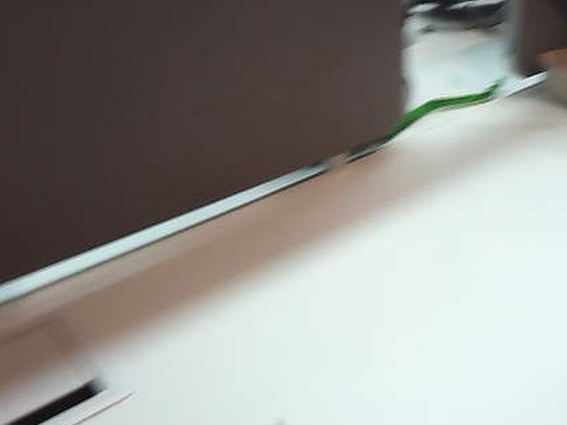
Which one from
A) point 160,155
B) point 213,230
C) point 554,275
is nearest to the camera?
point 554,275

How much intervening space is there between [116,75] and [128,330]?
182mm

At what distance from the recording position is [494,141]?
675 millimetres

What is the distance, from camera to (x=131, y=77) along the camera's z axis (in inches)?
18.13

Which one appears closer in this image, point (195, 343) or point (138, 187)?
point (195, 343)

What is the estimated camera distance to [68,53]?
429 mm

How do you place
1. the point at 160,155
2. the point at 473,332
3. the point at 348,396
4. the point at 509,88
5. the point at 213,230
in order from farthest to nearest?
the point at 509,88 > the point at 213,230 > the point at 160,155 > the point at 473,332 > the point at 348,396

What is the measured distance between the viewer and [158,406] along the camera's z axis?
0.38m

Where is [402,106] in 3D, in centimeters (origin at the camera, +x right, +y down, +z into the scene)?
(12.9, -11.5, 65.6)

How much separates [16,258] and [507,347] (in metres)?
0.35

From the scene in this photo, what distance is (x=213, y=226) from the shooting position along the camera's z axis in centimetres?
56.3

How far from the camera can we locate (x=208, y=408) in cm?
37.8

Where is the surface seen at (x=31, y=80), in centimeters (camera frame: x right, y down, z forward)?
(-16.4, -8.7, 42.2)

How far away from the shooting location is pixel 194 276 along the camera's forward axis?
498 millimetres

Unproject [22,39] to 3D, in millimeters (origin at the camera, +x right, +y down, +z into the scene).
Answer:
(-165, -110, 409)

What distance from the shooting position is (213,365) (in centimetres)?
41.0

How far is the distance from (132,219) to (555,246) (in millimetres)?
349

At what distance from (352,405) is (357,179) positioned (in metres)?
0.30

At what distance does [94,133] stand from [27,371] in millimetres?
170

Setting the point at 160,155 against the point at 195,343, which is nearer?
the point at 195,343

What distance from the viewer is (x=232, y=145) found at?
540mm

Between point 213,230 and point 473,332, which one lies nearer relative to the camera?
point 473,332

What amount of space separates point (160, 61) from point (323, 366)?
254 millimetres
